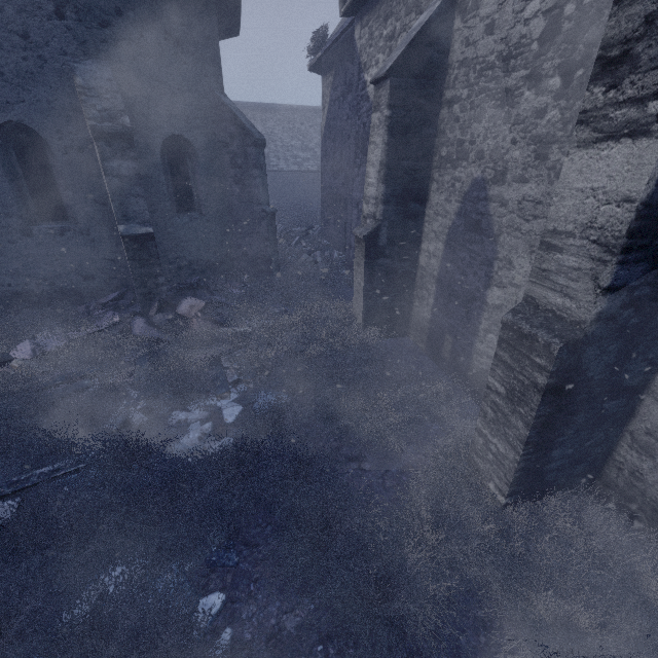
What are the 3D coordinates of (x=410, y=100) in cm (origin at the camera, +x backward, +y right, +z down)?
(-536, 133, -372)

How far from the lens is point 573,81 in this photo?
340cm

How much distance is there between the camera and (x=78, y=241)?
752 centimetres

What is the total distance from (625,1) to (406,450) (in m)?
4.40

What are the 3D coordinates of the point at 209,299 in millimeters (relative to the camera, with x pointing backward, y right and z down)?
(-8008, -2915, -713)

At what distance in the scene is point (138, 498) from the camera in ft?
11.1

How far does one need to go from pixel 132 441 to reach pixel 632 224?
5.21 metres

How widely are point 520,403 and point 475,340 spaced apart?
248 cm

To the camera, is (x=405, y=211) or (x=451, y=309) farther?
(x=405, y=211)

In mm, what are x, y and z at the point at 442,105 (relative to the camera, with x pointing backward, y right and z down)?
(-5457, 1884, -3709)

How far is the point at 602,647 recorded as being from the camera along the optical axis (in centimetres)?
243

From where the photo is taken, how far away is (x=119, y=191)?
21.4 feet

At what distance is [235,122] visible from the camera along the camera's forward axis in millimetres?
8625

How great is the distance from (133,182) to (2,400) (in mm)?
4429

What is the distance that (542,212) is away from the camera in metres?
3.89

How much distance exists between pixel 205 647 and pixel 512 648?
2430 mm

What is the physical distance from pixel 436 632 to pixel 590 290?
288 cm

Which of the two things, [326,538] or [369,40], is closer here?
[326,538]

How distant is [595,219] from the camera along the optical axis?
2.30 metres

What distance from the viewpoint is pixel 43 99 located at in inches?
250

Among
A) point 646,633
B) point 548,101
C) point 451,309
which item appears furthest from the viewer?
point 451,309

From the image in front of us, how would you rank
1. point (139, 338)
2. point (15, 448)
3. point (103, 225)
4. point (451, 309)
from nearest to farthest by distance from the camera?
point (15, 448), point (451, 309), point (139, 338), point (103, 225)

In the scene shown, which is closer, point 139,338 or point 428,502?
point 428,502
